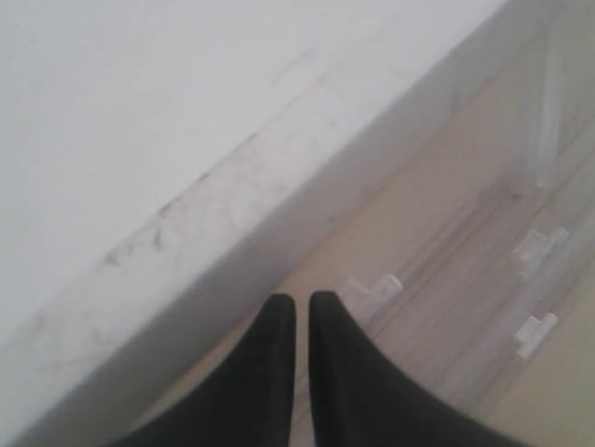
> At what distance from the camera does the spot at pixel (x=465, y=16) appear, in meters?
That's 0.112 meters.
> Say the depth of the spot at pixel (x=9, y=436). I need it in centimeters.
Close to 8.5 centimeters.
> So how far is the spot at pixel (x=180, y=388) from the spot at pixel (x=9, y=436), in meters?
Somewhere around 0.030 meters.
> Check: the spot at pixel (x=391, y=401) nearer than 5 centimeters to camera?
Nope
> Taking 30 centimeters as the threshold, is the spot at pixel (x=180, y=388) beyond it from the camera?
Nope
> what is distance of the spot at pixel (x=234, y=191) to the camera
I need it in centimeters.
That's 10.1 centimeters.
